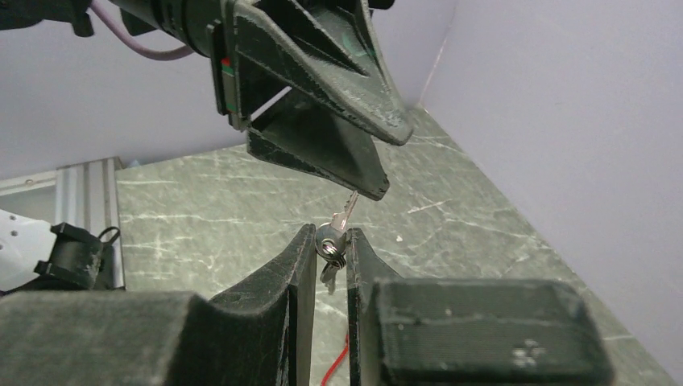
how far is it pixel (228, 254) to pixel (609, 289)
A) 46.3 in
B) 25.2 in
B)
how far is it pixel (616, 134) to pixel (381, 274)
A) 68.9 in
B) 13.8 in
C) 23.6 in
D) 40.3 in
C)
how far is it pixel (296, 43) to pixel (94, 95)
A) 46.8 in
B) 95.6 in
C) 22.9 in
C)
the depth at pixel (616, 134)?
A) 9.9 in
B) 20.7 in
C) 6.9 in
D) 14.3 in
B)
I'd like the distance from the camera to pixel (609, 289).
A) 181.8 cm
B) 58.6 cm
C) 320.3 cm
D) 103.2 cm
B)
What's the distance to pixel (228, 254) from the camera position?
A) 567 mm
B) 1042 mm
A)
